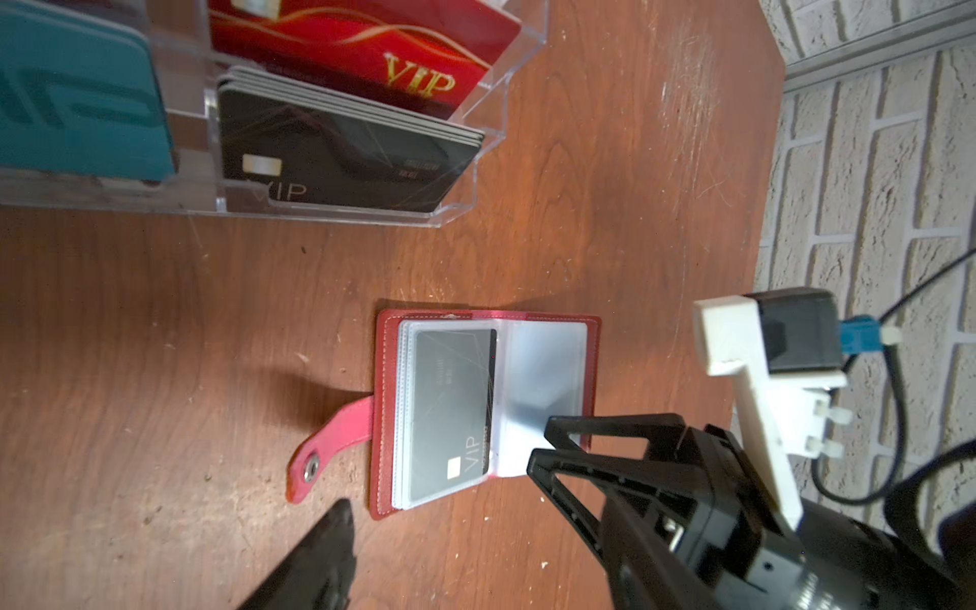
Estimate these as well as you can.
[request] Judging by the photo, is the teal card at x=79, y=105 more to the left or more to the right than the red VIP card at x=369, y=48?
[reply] left
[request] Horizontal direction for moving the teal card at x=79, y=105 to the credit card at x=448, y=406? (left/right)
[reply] right
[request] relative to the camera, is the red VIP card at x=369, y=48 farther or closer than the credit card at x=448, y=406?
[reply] closer
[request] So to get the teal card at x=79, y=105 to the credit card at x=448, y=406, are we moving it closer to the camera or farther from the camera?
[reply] farther
